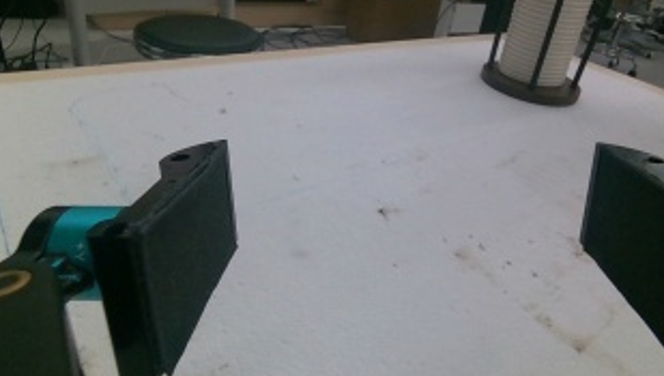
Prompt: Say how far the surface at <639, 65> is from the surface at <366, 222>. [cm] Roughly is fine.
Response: about 384 cm

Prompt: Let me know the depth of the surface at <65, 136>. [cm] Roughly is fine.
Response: about 30 cm

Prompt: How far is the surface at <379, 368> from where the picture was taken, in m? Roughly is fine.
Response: about 0.18 m

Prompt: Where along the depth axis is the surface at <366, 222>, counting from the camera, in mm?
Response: about 260 mm

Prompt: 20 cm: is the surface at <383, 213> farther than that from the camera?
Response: yep

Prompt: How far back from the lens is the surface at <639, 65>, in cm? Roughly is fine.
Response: about 323 cm

